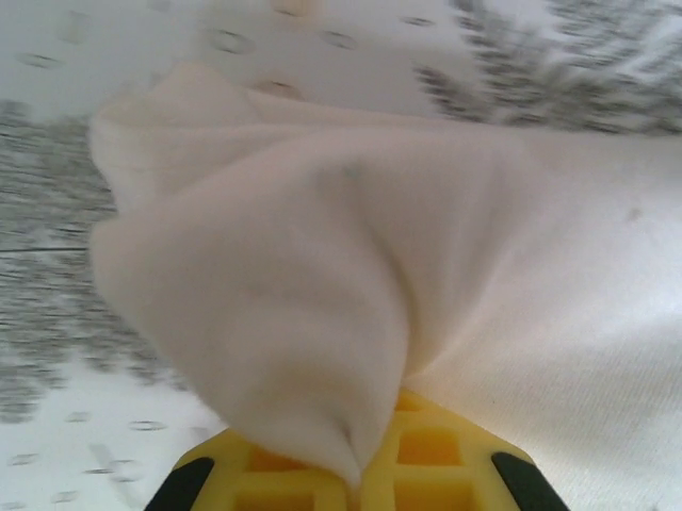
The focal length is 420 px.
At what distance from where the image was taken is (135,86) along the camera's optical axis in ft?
0.329

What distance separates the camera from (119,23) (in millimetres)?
99

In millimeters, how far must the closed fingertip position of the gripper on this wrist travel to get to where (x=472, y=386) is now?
31

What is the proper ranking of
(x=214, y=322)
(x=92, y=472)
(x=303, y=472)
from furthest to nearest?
(x=92, y=472)
(x=214, y=322)
(x=303, y=472)

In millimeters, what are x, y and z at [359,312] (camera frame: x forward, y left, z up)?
(89, -3, -12)

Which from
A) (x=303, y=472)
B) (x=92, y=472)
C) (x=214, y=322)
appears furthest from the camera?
(x=92, y=472)

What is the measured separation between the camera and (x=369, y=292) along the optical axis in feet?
0.299

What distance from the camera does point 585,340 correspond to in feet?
0.321

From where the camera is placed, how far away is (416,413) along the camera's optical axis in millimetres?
76

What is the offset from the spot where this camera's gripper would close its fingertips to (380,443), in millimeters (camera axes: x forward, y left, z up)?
(-26, -4, 4)

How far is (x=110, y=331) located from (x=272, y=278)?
0.171 feet

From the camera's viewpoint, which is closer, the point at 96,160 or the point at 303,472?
the point at 303,472

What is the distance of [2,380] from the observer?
0.370 ft

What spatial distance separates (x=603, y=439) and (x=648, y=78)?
0.085 meters

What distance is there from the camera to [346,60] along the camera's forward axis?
0.314 ft

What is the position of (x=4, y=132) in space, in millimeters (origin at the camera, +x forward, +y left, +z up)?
(104, 86, 31)

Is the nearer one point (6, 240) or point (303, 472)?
point (303, 472)

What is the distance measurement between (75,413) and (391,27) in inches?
5.07

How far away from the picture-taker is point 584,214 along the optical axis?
0.093m

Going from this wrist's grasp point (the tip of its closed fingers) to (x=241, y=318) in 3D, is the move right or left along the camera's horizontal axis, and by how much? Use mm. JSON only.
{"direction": "left", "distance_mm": 24}

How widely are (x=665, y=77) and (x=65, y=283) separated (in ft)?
0.501

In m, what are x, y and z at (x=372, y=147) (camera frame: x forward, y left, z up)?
(0.093, -0.006, 0.024)

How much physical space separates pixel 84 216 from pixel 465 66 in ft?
0.329

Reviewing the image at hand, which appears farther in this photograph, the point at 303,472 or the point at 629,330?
the point at 629,330

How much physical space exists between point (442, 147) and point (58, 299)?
105mm

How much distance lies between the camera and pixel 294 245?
0.091 m

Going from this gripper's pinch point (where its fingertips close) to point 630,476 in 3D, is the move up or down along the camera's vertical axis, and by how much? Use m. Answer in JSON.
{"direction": "down", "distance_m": 0.020}
